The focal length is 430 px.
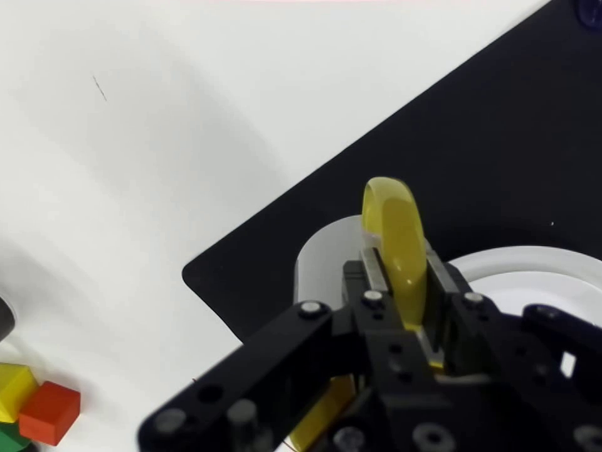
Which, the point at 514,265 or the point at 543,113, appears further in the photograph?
the point at 514,265

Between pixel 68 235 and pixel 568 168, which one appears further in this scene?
pixel 68 235

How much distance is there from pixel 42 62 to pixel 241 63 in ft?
0.562

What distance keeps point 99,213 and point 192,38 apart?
19.8cm

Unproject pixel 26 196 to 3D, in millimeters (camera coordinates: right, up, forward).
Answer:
(-270, 29, 432)

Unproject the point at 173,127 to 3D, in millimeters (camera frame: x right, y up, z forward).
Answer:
(-107, 83, 365)

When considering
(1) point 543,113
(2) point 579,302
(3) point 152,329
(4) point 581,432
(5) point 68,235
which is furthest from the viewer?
(3) point 152,329

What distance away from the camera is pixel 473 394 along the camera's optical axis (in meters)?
0.087

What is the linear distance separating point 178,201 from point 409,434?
0.358m

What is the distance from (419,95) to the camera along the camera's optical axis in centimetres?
31.4

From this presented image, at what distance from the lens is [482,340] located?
0.102 metres

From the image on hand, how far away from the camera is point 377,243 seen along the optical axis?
0.548 ft

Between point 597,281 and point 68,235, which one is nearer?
point 597,281

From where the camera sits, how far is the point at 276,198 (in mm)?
378

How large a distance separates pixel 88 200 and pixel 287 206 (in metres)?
0.197

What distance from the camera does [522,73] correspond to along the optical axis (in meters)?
0.293

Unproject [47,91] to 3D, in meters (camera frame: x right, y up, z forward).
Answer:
(-0.215, 0.115, 0.372)

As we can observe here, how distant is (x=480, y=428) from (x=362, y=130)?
0.279 metres

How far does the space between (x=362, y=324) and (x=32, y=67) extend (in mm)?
383

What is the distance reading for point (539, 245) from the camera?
327mm

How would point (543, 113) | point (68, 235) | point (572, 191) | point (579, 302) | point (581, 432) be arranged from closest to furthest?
point (581, 432) < point (543, 113) < point (572, 191) < point (579, 302) < point (68, 235)

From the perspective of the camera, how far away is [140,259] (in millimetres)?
443

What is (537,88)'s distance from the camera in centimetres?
29.6
